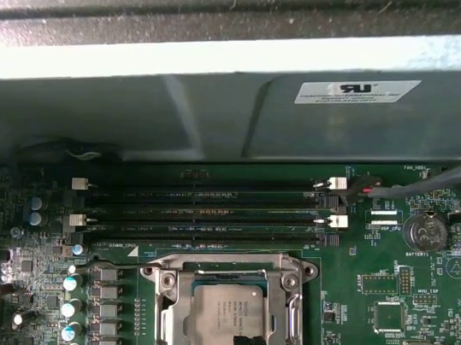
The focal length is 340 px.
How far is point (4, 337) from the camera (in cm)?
20.2
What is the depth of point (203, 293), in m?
0.190
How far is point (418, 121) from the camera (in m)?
0.124
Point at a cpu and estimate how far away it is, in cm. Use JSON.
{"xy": [229, 320], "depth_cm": 18.9}
